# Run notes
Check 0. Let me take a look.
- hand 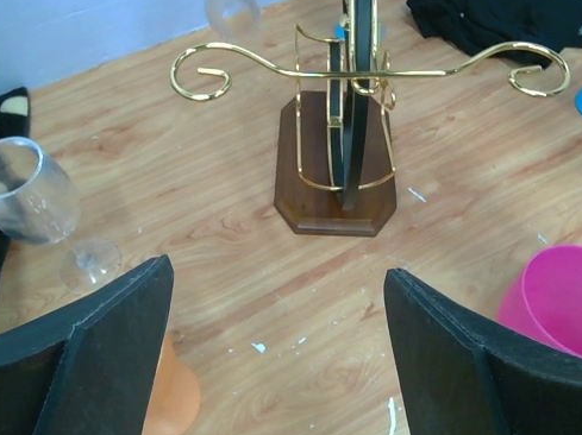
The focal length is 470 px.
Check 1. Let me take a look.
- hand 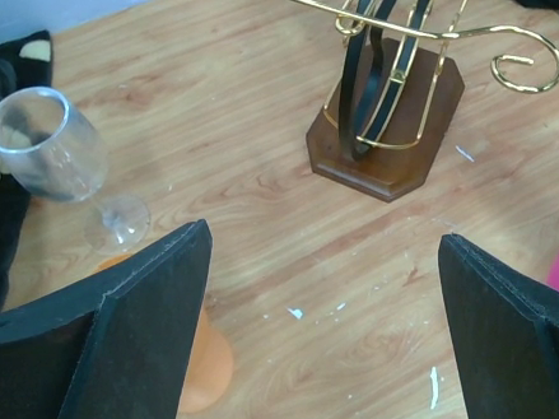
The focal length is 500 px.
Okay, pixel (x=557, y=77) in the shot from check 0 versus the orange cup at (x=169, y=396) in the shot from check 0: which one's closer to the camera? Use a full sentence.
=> In the depth comparison of pixel (x=557, y=77) in the shot from check 0 and the orange cup at (x=169, y=396) in the shot from check 0, the closer one is the orange cup at (x=169, y=396) in the shot from check 0.
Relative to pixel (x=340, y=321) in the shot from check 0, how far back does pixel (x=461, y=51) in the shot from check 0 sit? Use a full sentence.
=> The camera's distance to pixel (x=461, y=51) in the shot from check 0 is greater than its distance to pixel (x=340, y=321) in the shot from check 0 by 0.210 m.
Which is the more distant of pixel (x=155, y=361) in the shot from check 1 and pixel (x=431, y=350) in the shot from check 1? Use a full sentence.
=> Comparing pixel (x=431, y=350) in the shot from check 1 and pixel (x=155, y=361) in the shot from check 1, the more distant object is pixel (x=431, y=350) in the shot from check 1.
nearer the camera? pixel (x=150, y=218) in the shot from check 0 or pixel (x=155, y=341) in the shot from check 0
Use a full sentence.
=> In the depth comparison of pixel (x=150, y=218) in the shot from check 0 and pixel (x=155, y=341) in the shot from check 0, the closer one is pixel (x=155, y=341) in the shot from check 0.
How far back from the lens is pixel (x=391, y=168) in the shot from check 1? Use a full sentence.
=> Looking through the camera, pixel (x=391, y=168) in the shot from check 1 is about 0.512 m away.
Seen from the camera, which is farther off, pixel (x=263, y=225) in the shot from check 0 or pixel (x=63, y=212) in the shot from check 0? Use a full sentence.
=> Of pixel (x=263, y=225) in the shot from check 0 and pixel (x=63, y=212) in the shot from check 0, the one with the larger depth is pixel (x=263, y=225) in the shot from check 0.
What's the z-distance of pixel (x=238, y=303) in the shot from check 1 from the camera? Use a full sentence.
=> The distance between the camera and pixel (x=238, y=303) in the shot from check 1 comes out to 0.479 m.
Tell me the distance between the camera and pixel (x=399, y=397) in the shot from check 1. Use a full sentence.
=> Pixel (x=399, y=397) in the shot from check 1 sits 0.429 m from the camera.
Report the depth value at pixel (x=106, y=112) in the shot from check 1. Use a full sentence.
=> The distance between the camera and pixel (x=106, y=112) in the shot from check 1 comes out to 0.594 m.
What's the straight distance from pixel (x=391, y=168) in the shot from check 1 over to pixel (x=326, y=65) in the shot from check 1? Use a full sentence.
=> Measured in 3D, the distance from pixel (x=391, y=168) in the shot from check 1 to pixel (x=326, y=65) in the shot from check 1 is 0.175 m.
